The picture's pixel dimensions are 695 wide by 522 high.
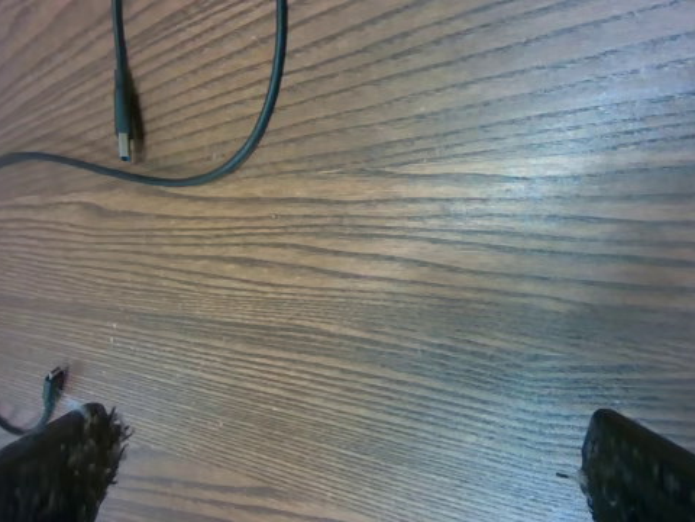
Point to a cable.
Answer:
(190, 179)

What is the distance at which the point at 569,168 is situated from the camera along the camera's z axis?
15.9 centimetres

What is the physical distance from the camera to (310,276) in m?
0.220

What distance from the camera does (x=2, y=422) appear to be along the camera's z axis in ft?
1.297

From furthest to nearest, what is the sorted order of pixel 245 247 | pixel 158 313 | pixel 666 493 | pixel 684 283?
1. pixel 158 313
2. pixel 245 247
3. pixel 684 283
4. pixel 666 493

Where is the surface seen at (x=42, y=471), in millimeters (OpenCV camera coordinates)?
(-47, 32, 72)

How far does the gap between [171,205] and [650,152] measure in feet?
0.733

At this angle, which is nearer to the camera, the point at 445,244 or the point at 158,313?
the point at 445,244

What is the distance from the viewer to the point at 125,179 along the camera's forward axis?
27.4cm

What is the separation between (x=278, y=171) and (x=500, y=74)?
0.345 ft

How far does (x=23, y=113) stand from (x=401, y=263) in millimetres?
286

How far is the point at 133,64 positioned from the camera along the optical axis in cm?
25.8

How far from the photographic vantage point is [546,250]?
0.547 feet

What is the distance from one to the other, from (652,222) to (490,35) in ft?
0.279

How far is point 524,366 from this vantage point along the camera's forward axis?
17.7cm

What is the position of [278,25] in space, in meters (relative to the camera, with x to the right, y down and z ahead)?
(-0.030, -0.105, 0.208)

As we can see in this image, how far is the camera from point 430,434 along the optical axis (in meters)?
0.201

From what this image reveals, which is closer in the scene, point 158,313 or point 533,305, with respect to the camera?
point 533,305
